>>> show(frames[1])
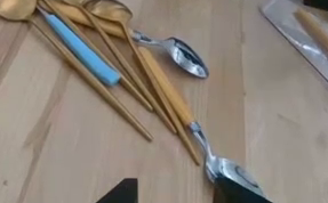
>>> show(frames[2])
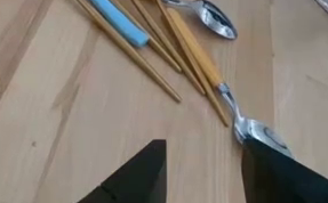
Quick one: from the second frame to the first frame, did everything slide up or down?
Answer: down
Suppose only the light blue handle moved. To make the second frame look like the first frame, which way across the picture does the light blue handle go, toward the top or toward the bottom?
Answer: toward the bottom
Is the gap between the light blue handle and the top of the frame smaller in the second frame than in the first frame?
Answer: yes
